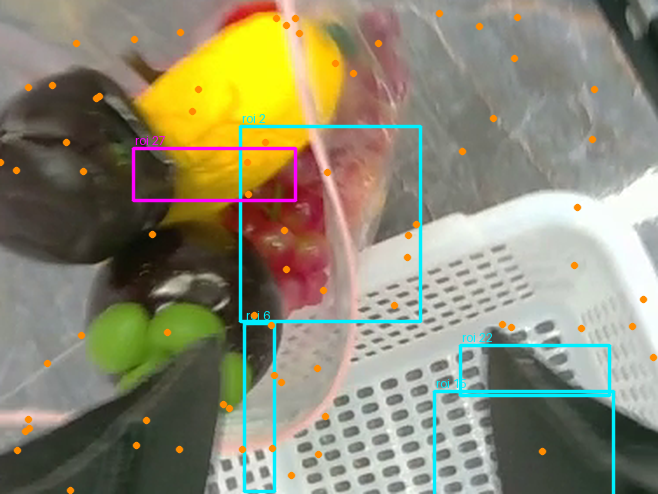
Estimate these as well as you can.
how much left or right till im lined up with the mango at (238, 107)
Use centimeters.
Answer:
left 4 cm
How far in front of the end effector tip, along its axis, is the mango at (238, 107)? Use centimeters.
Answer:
9 cm
